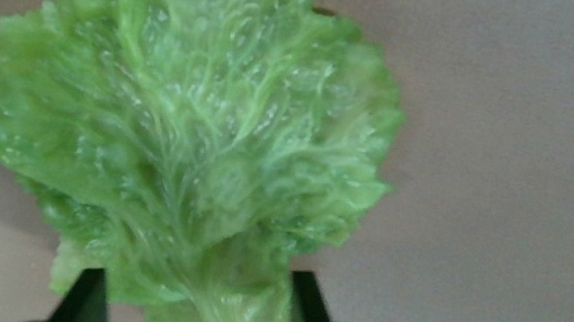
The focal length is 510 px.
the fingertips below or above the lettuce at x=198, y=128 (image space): Below
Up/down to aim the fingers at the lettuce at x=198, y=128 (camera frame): Up
